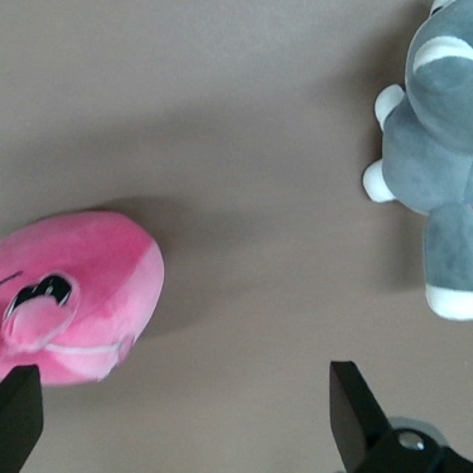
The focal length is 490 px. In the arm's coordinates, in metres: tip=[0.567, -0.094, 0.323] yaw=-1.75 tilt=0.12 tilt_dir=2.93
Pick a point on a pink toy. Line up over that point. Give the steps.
Pink toy: at (59, 298)
Spot straight below the gripper: (205, 176)
Error right in the picture: about -0.095 m
Error up in the picture: about -0.046 m
Picture right, in the arm's axes = (cos(yaw), sin(yaw)) = (cos(-1.75), sin(-1.75)) = (-0.178, -0.984)
Picture up, in the arm's axes = (-sin(yaw), cos(yaw)) = (0.984, -0.178)
Move = error right * picture right + error up * picture up = -0.095 * (-0.178, -0.984) + (-0.046) * (0.984, -0.178) = (-0.028, 0.102) m
Goal = tip + move = (0.567, -0.094) + (-0.028, 0.102) = (0.539, 0.008) m
Length of the move = sqrt((-0.028)^2 + 0.102^2) = 0.106 m
Lined up before moving (within 0.02 m)? 0.106 >= 0.02, so no
